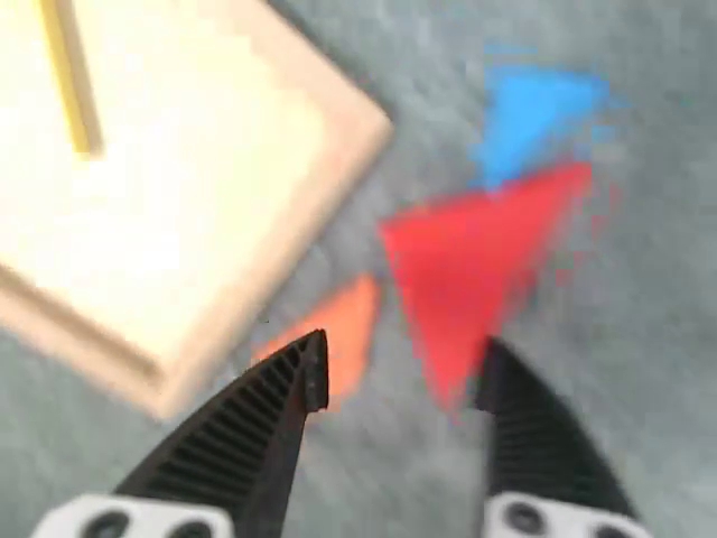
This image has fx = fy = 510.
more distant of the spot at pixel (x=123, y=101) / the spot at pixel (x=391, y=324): the spot at pixel (x=391, y=324)
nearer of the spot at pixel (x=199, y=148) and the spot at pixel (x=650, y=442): the spot at pixel (x=199, y=148)
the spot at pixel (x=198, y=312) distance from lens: 172 mm
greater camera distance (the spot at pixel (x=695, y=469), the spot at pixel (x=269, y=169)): the spot at pixel (x=695, y=469)
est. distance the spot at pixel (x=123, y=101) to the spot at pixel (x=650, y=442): 238 mm
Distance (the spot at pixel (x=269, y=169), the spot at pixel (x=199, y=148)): 22 mm
